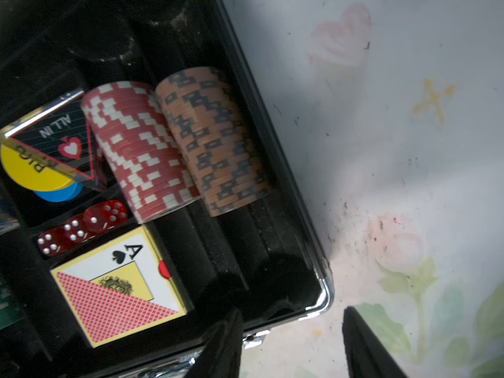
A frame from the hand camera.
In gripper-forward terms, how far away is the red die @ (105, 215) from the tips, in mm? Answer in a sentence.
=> The forward offset of the red die @ (105, 215) from the gripper's fingertips along the tool axis is 68 mm.
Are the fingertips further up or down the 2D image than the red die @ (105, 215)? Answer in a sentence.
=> The fingertips are further down in the 2D image.
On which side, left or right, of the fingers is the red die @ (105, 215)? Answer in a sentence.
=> With respect to the fingers, the red die @ (105, 215) is located on the left.
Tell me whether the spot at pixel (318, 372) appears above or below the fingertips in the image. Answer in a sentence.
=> In the image, the spot at pixel (318, 372) is below the fingertips.
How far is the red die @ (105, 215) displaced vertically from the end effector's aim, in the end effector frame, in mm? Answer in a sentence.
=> From the hand camera's perspective, the red die @ (105, 215) is offset from the gripper centerline by 5 mm up.
